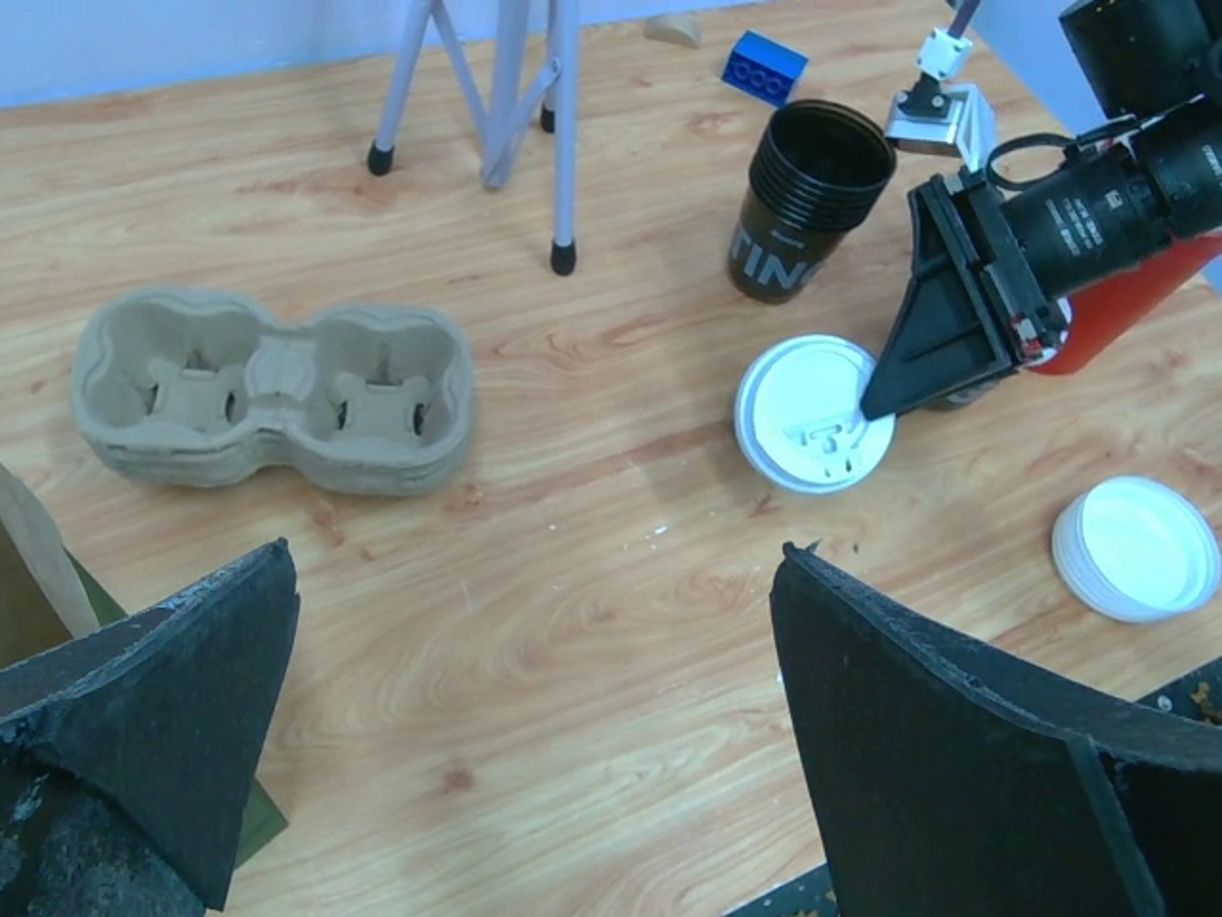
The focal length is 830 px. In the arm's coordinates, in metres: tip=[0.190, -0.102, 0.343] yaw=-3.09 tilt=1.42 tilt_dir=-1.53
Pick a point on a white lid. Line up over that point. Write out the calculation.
White lid: pixel (810, 440)
Going straight down, the gripper lands at: (462, 812)
Error right in the image: about 0.179 m
Error up in the image: about 0.183 m
Image right, in the arm's axes = (cos(yaw), sin(yaw)) = (cos(-3.09), sin(-3.09)) = (-0.999, -0.052)
Image up, in the arm's axes = (-sin(yaw), cos(yaw)) = (0.052, -0.999)
Move = error right * image right + error up * image up = 0.179 * (-0.999, -0.052) + 0.183 * (0.052, -0.999) = (-0.169, -0.192) m
Goal = tip + move = (0.190, -0.102) + (-0.169, -0.192) = (0.021, -0.294) m
Distance to move = sqrt((-0.169)^2 + (-0.192)^2) = 0.256 m
Lined up before the move (within 0.02 m)? 0.256 >= 0.02, so no
